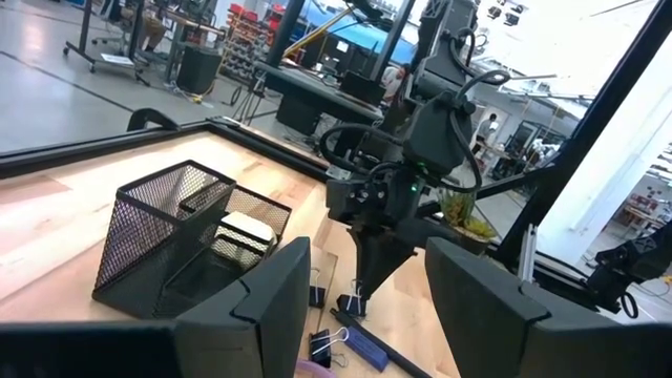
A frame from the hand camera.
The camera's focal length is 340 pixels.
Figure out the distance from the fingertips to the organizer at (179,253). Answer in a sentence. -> The gap between the jaw tips and the organizer at (179,253) is about 23.2 cm.
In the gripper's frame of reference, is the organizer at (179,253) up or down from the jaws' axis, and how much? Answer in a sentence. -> For the arm to point straight at the organizer at (179,253), its up/down shift in the gripper frame is 9.1 cm down.
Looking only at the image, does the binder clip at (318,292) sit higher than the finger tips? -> No.
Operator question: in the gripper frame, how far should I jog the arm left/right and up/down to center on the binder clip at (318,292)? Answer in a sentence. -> In the gripper's own frame, pointing the fingers straight at the binder clip at (318,292) calls for a shift of 3.3 cm to the left and 17.4 cm down.
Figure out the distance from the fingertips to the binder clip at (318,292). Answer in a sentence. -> The gap between the jaw tips and the binder clip at (318,292) is about 28.0 cm.
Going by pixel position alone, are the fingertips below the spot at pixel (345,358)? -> No.
